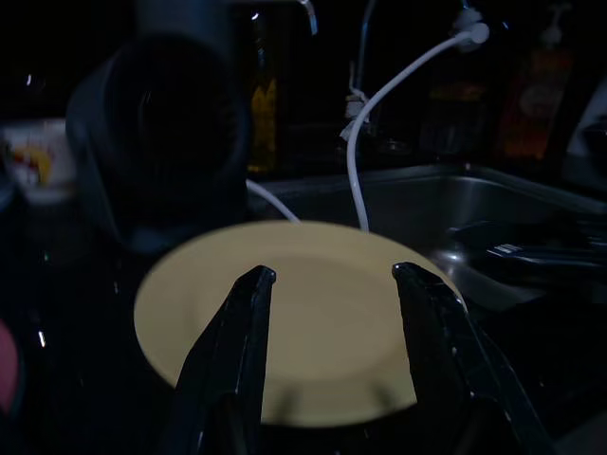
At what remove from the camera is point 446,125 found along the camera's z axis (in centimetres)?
77.3

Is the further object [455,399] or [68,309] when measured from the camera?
[68,309]

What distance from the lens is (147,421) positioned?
189mm

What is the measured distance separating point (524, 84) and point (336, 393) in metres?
0.73

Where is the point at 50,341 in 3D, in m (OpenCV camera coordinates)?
(-0.165, 0.077, 0.234)

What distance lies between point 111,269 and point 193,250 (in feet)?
0.25

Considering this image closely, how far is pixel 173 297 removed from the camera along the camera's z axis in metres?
0.26

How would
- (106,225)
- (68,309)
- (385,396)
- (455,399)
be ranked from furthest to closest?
1. (106,225)
2. (68,309)
3. (385,396)
4. (455,399)

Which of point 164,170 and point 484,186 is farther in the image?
point 484,186

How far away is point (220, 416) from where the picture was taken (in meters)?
0.06

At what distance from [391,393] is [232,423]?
0.510 feet

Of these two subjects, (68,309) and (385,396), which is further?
(68,309)

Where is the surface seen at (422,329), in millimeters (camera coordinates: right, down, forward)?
(25, 25, 87)

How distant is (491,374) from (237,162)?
1.140 feet

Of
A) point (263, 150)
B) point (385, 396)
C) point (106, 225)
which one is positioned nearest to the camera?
point (385, 396)

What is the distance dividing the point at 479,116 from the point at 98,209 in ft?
2.40

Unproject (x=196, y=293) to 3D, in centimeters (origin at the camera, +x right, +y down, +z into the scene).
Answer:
(-8.4, 5.3, 27.4)

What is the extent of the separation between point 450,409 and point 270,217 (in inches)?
19.80

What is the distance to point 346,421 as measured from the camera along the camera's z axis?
17.9 cm

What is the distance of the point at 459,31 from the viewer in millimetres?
579

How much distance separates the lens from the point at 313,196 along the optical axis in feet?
2.01

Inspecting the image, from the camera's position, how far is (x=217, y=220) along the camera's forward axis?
1.319ft

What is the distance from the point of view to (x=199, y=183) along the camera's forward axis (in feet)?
1.17
